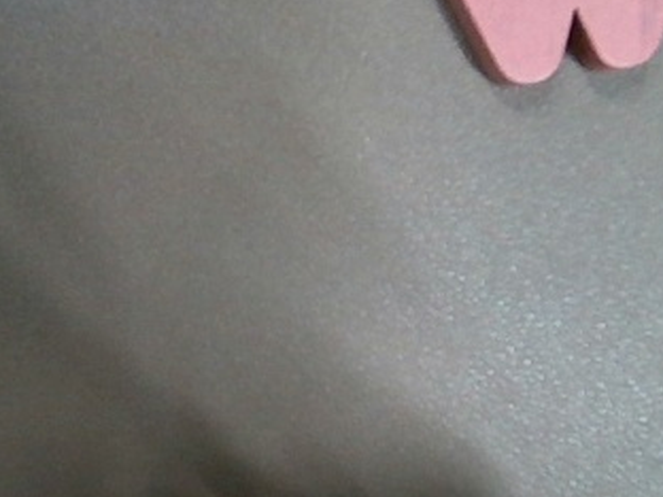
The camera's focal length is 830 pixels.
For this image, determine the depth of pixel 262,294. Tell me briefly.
The camera sees pixel 262,294 at a depth of 13.4 cm.
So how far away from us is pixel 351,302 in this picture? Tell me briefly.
From where the picture was taken, pixel 351,302 is about 13.5 cm away.
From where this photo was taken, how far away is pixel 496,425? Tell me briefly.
The z-distance from the camera to pixel 496,425 is 13.9 cm.
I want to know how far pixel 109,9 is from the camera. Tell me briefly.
The distance between the lens and pixel 109,9 is 12.7 cm.
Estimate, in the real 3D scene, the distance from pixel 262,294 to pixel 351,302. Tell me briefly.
Measured in 3D, the distance from pixel 262,294 to pixel 351,302 is 1.5 cm.
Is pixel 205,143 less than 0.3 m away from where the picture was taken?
Yes
